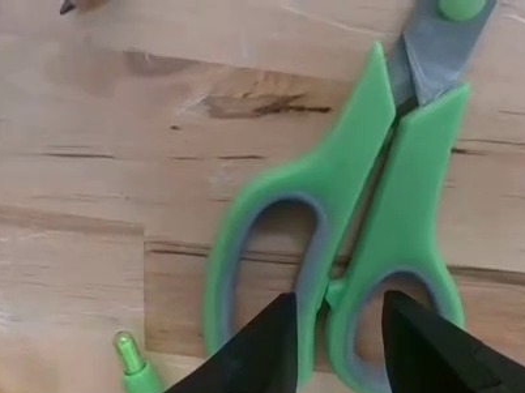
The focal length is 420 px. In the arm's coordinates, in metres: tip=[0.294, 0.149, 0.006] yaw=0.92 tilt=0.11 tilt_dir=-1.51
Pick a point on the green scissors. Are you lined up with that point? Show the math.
Green scissors: at (405, 209)
Where the gripper would land: (339, 295)
Gap right in the image ≈ 0.015 m
Gap up in the image ≈ 0.025 m
Image right, in the arm's axes = (cos(yaw), sin(yaw)) = (cos(0.92), sin(0.92)) = (0.606, 0.796)
Image up, in the arm's axes = (-sin(yaw), cos(yaw)) = (-0.796, 0.606)
Move = gap right * image right + gap up * image up = 0.015 * (0.606, 0.796) + 0.025 * (-0.796, 0.606) = (-0.011, 0.027) m
New position = tip + move = (0.294, 0.149) + (-0.011, 0.027) = (0.283, 0.176) m
Distance to move = sqrt((-0.011)^2 + 0.027^2) = 0.029 m
Lined up (within 0.02 m)? 0.029 >= 0.02, so no
